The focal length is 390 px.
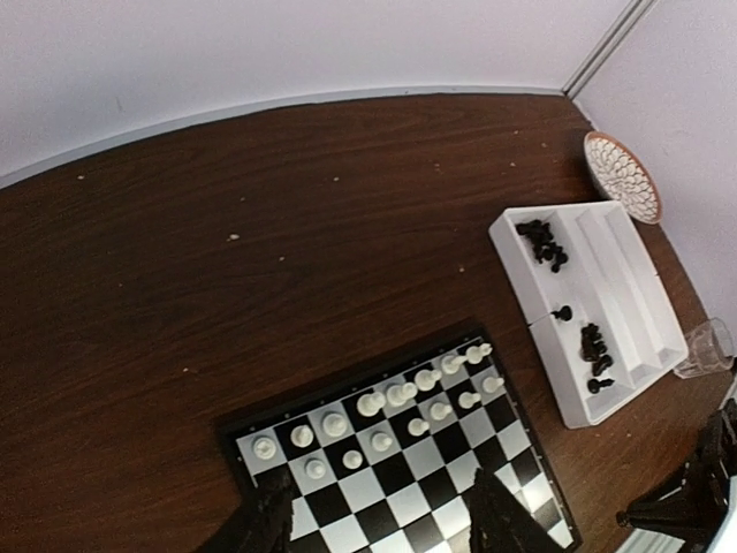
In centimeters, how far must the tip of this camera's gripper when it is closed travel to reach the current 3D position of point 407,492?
24.8

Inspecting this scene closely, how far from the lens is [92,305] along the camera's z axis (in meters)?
0.305

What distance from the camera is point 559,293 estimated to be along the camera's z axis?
0.462m

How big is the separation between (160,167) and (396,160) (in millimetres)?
289

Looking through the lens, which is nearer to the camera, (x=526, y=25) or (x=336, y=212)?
(x=336, y=212)

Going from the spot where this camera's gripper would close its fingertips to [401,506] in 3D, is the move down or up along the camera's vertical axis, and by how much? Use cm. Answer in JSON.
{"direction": "down", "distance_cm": 13.6}

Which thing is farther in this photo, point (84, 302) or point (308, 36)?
point (308, 36)

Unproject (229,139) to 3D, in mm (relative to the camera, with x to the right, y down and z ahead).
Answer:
(-178, -177, 421)

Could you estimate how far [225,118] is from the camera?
434 mm

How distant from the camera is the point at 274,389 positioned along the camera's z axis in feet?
1.078

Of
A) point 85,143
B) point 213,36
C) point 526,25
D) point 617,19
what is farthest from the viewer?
point 617,19

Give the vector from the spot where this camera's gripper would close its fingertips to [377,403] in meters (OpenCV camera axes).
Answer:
(-0.002, 0.048, 0.234)

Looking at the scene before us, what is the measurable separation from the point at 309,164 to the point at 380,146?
0.101 metres

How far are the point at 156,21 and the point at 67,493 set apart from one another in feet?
1.520

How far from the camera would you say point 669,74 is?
0.540 meters

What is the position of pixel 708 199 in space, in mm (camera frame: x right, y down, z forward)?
(649, -172, 557)

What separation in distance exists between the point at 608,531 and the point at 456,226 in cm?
43.0

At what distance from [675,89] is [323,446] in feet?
2.811

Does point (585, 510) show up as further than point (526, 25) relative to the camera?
No

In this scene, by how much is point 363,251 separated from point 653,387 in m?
0.460

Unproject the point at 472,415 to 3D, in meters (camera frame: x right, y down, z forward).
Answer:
(0.091, 0.123, 0.352)

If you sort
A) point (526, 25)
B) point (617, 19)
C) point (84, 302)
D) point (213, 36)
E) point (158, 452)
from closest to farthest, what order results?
point (158, 452) < point (84, 302) < point (213, 36) < point (526, 25) < point (617, 19)

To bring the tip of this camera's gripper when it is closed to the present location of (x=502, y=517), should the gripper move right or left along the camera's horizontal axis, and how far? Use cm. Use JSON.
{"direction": "right", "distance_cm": 2.4}

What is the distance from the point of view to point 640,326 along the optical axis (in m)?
0.457

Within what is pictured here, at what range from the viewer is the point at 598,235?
20.10 inches

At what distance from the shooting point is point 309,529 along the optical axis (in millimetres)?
272

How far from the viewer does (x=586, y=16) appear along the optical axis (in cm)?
53.6
